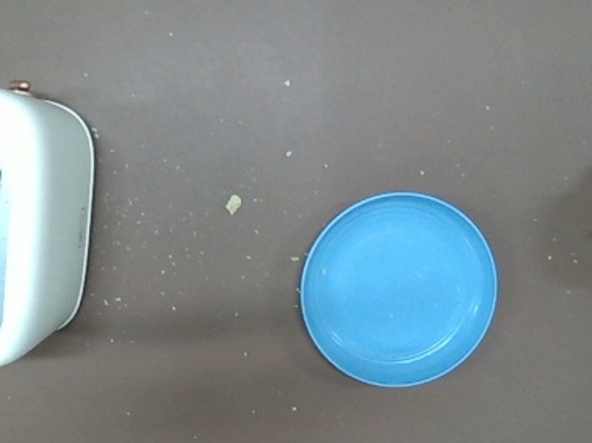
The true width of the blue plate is 7.6 inches.
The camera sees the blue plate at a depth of 24.5 inches.
